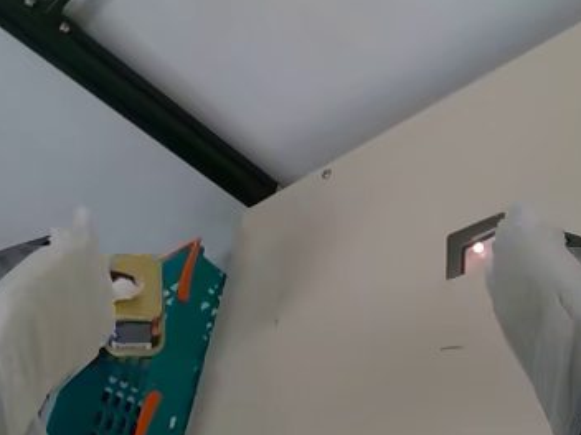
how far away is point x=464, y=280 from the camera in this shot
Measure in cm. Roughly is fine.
56
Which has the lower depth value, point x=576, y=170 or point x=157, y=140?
point x=576, y=170
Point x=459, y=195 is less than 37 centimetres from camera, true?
No.
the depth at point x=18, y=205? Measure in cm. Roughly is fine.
115
